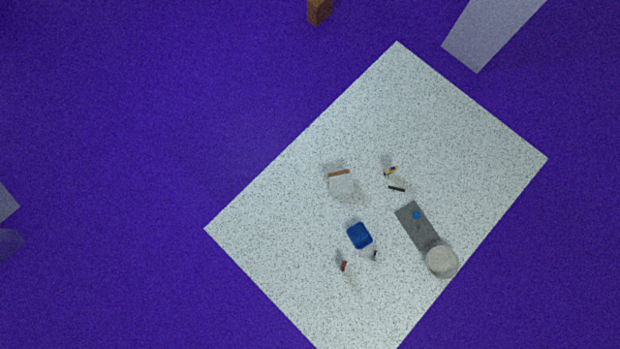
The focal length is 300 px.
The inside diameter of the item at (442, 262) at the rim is 10 centimeters.
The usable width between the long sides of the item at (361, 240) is 6 centimeters.
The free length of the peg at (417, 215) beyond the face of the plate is 1 centimeter.
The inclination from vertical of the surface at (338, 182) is 37 deg.
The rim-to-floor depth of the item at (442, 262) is 4 centimeters.
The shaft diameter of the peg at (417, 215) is 3 centimeters.
